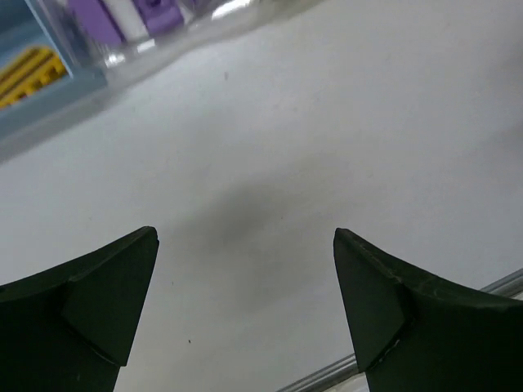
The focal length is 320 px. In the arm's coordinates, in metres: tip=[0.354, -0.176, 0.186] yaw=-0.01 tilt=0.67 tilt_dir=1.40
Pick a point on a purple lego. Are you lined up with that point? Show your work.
Purple lego: at (162, 16)
Spot straight below the gripper: (229, 176)
Error right in the image ~ -0.053 m
Error up in the image ~ 0.135 m
Image right, in the arm's axes = (cos(yaw), sin(yaw)) = (cos(-0.01), sin(-0.01)) = (1.000, -0.010)
Image up, in the arm's axes = (-sin(yaw), cos(yaw)) = (0.010, 1.000)
Move = error right * image right + error up * image up = -0.053 * (1.000, -0.010) + 0.135 * (0.010, 1.000) = (-0.052, 0.136) m
New position = tip + move = (0.354, -0.176) + (-0.052, 0.136) = (0.302, -0.040) m
Length of the move = sqrt((-0.052)**2 + 0.136**2) = 0.146 m
Lined up (within 0.02 m)? 0.146 >= 0.02, so no
